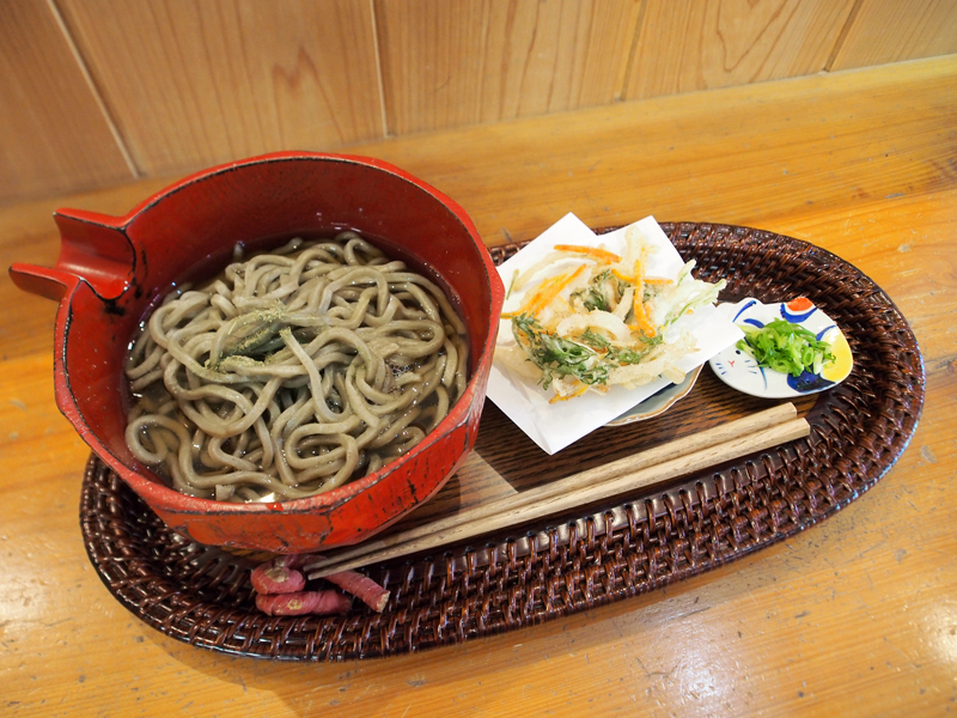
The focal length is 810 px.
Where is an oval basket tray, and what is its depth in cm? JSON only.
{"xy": [583, 534], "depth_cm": 32.9}
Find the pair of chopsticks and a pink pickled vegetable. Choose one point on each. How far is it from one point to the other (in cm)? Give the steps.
Pair of chopsticks: pixel (584, 486), depth ≈ 33.3 cm
Pink pickled vegetable: pixel (304, 603), depth ≈ 31.0 cm
Offset in the image plane ≈ 11.8 cm
Depth offset = 33.3 - 31.0 = 2.3 cm
Total distance = sqrt(offset in the image plane^2 + depth offset^2) = sqrt(11.8^2 + 2.3^2) = 12.0 cm
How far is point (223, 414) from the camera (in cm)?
32.9
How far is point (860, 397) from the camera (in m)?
0.371
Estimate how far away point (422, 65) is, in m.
0.502
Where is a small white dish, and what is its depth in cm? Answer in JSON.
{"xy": [770, 378], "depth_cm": 37.6}
